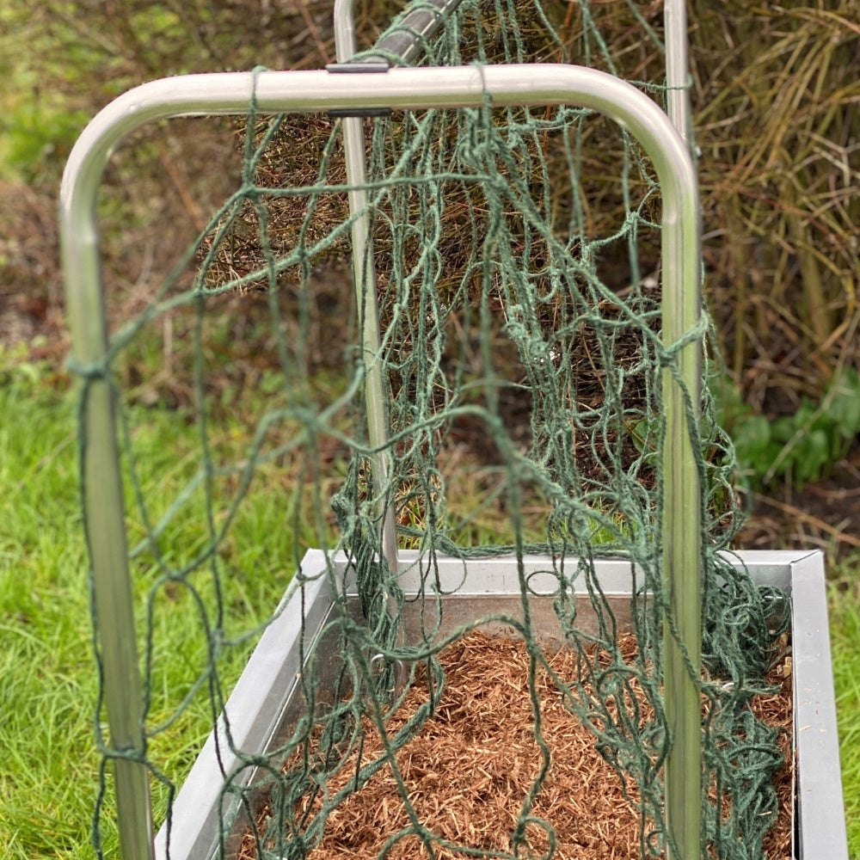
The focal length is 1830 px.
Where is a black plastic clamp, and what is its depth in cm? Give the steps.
Position in the image: (359, 70)
Opposite edges: (359, 61), (359, 116)
Size in the image = 116 - 61 = 55 px
Real size ≈ 3.2 cm
Distance = focal length * real size / size in the image = 1830 * 3.2 / 55 = 106.5 cm
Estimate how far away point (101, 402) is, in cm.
98.6
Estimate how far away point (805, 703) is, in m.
1.353
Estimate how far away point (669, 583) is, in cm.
111.3
